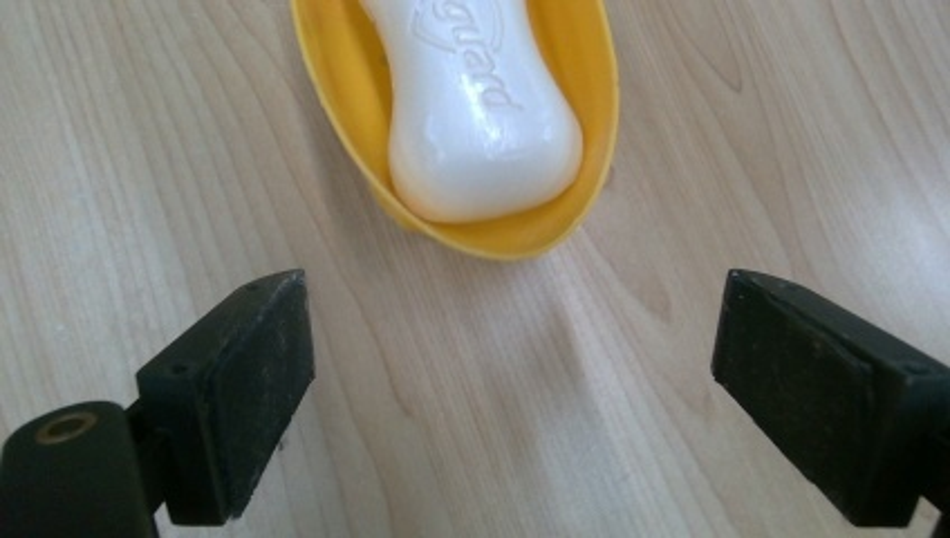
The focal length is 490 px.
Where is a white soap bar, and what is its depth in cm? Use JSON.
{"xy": [487, 140], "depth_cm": 11.5}
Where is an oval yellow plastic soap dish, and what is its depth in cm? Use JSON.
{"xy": [343, 57], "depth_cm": 13.4}
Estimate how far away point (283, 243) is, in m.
0.16
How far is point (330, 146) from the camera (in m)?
0.17
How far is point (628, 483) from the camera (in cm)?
15.9
